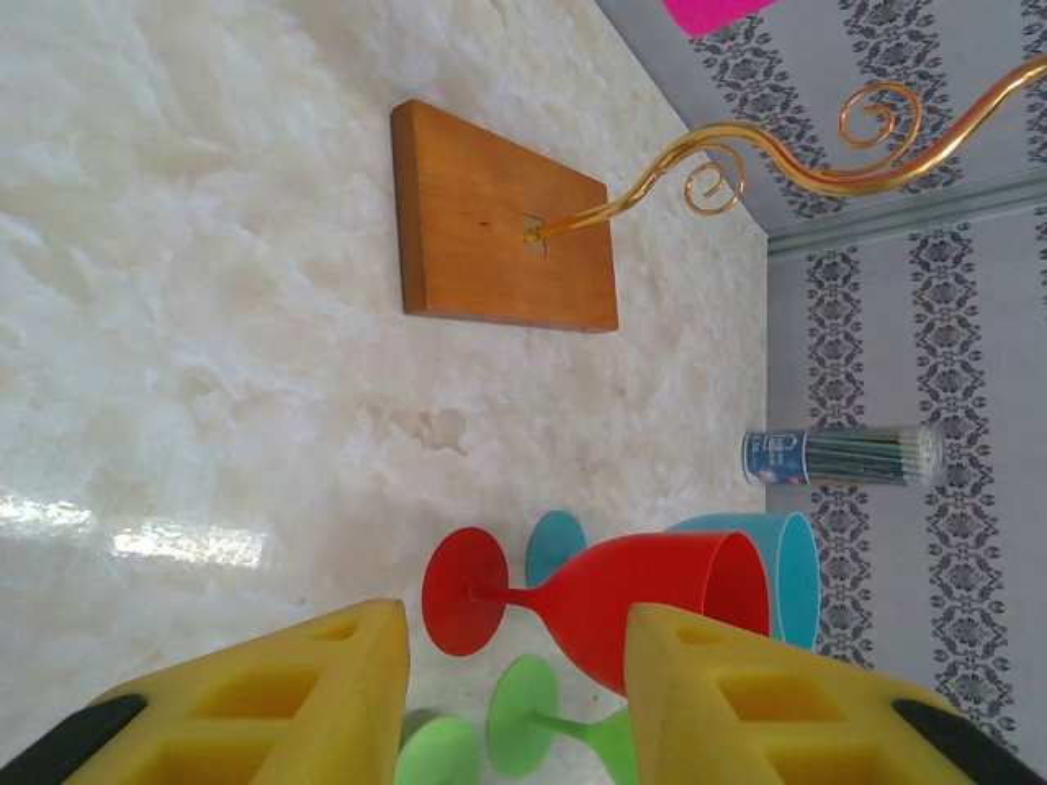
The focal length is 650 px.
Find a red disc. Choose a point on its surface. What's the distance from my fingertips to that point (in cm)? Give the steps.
Where the fingertips would meet: at (518, 632), depth ≈ 9.4 cm
Red disc: at (467, 565), depth ≈ 38.7 cm
Ahead = object depth − fingertip depth = 38.7 − 9.4 = 29.3 cm
Right of the fingertips ≈ -2.8 cm
Down from the fingertips ≈ 6.6 cm
Straight-line distance = √(ahead² + right² + down²) = √(29.3² + (-2.8)² + 6.6²) = 30.2 cm
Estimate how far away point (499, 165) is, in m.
0.413
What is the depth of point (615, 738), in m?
0.358
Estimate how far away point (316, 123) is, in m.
0.329
